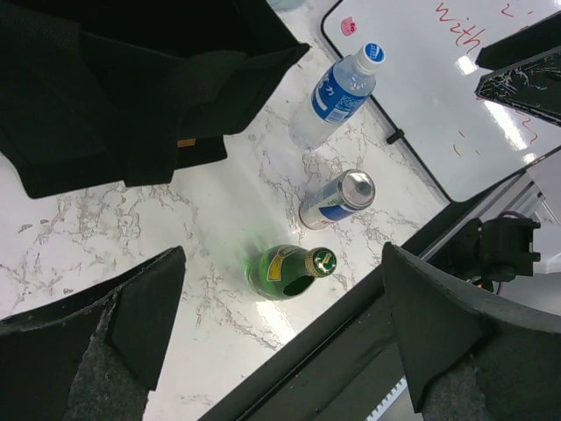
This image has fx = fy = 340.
The z-distance from the camera to the green bottle at <285, 272> is 36.9 cm.
Comparing the spot at <16, 288> with the spot at <219, 147>, the nearer to the camera is the spot at <16, 288>.
The camera's distance to the spot at <276, 236> comes out to 51.2 cm.
